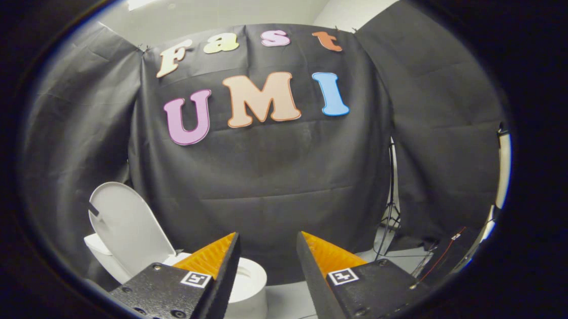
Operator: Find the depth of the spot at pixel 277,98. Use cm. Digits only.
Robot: 74.2
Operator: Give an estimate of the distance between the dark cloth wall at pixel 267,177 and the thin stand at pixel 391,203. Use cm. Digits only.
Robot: 76.6
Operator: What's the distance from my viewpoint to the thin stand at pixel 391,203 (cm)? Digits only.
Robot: 80.5
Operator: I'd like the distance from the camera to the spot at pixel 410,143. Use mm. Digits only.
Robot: 643
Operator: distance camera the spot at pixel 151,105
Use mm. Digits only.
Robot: 671
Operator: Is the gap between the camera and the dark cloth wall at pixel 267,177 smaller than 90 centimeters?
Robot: yes
